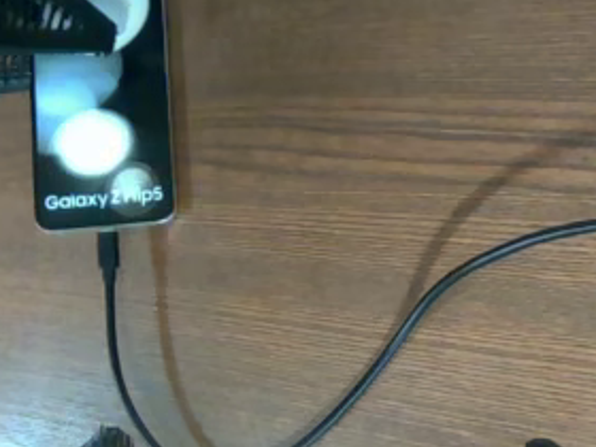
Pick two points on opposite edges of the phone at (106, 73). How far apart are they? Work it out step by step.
Real size ≈ 7.1 cm
Edge pixels: (34, 77), (166, 71)
Size in the image = √((166 − 34)² + (77 − 71)²) = 132 px
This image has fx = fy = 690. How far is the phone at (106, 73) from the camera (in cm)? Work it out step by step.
Depth = focal length × real size / size in the image = 690 × 7.1 / 132 = 37.1 cm
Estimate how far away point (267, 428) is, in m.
0.323
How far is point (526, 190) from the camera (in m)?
0.284
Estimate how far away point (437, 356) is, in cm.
29.3
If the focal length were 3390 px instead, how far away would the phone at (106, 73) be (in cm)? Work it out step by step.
Depth = focal length × real size / size in the image = 3390 × 7.1 / 132 = 182.3 cm
